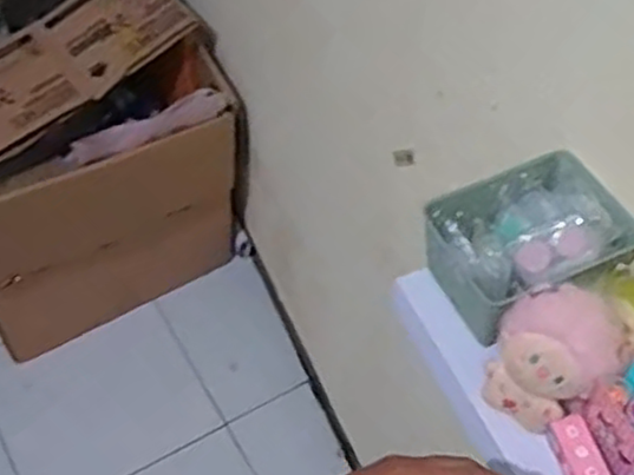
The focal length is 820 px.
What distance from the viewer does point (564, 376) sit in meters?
0.563

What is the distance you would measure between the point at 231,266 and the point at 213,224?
0.172 m

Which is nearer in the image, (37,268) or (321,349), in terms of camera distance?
(37,268)

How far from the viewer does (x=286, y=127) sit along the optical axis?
1.707 metres

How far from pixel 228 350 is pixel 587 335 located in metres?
1.200

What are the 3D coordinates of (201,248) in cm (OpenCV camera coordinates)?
(-23.8, 2.2, 169.1)

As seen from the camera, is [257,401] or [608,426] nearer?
[608,426]

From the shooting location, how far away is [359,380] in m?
1.640

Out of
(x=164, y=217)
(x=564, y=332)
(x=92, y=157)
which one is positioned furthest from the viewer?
(x=164, y=217)

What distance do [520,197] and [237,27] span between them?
1.215 metres

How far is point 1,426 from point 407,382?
80.2 centimetres

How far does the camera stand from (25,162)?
1.433 meters

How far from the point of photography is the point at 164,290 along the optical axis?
173.5cm

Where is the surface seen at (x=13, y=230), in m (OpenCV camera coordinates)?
(-0.510, -0.012, 1.381)

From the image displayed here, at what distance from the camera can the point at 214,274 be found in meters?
1.781

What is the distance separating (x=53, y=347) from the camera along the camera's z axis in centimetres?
166.1

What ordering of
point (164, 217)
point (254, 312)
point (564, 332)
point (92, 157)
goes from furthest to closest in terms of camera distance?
point (254, 312) > point (164, 217) > point (92, 157) > point (564, 332)

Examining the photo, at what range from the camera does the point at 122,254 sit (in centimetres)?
157.7

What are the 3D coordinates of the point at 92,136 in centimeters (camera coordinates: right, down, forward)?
(-37.9, -17.2, 138.8)

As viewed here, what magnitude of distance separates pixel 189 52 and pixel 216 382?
0.660 m

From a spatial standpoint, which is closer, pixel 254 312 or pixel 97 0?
pixel 97 0

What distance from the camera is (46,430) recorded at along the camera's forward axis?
1.626 m

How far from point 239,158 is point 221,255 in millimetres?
282
